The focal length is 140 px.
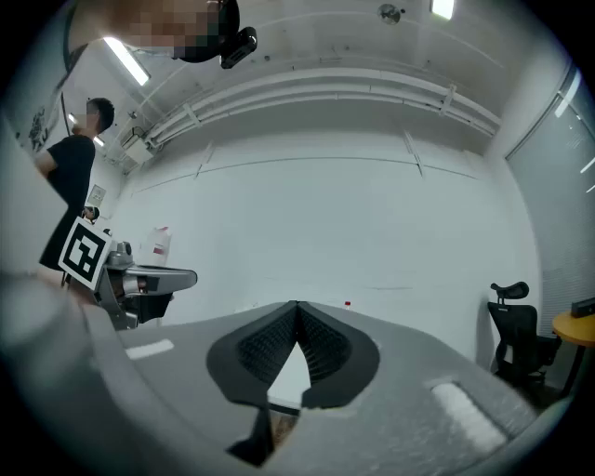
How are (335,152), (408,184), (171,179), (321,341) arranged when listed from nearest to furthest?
(321,341) → (408,184) → (335,152) → (171,179)

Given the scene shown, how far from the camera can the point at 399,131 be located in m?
1.133

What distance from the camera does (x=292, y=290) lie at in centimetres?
87.9

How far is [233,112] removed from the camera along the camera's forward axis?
4.119 ft

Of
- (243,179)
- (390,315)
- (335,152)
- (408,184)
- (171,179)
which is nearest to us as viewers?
(390,315)

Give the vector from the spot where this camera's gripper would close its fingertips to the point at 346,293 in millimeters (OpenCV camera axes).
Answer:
(305, 307, 703)

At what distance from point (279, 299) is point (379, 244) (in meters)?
0.756

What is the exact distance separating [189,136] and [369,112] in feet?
9.717

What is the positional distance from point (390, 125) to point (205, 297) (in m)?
2.502

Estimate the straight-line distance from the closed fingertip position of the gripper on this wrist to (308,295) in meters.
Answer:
0.817

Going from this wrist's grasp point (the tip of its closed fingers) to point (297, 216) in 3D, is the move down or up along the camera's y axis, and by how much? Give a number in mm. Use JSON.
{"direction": "up", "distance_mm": 195}

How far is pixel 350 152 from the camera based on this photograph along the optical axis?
1117 mm

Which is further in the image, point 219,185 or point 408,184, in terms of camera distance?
point 219,185

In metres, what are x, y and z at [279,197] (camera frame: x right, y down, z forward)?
(-0.152, -0.305, 1.104)

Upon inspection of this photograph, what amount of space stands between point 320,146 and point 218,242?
1.275m

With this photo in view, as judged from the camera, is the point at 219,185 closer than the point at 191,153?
Yes

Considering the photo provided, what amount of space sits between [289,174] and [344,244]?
2.461 feet

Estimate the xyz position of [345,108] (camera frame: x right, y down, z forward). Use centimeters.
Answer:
(58.6, -158.2, 134.5)

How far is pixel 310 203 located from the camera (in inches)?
40.85

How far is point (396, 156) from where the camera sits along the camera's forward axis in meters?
1.021

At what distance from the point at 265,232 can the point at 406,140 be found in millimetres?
1673

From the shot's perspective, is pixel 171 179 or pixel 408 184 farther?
pixel 171 179

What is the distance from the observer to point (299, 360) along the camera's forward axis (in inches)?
18.00

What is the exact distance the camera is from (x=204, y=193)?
1.310 m

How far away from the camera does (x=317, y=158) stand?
45.66 inches

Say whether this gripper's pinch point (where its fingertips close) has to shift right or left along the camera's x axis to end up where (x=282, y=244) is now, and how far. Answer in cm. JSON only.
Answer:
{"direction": "left", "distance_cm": 10.7}

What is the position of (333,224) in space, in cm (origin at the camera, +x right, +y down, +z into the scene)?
(24.3, -7.5, 95.7)
